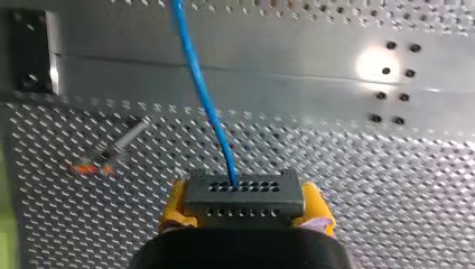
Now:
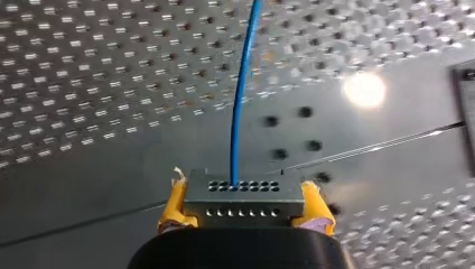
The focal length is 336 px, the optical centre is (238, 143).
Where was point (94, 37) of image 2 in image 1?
out of view
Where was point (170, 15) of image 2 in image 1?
out of view
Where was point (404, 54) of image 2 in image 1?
out of view
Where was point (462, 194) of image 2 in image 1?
out of view
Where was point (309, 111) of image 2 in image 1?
[419, 49]
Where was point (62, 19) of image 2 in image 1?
out of view
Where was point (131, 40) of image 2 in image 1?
out of view
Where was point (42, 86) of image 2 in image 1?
out of view
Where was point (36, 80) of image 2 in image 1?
out of view
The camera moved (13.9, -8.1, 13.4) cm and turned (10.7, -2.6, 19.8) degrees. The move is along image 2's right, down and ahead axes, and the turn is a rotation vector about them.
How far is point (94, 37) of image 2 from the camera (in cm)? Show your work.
Same point in image 1: out of view, so can't triangulate
Depth by eye ~ 28.0 cm
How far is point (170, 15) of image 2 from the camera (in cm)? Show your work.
Same point in image 1: out of view, so can't triangulate
Depth by eye ~ 27.8 cm
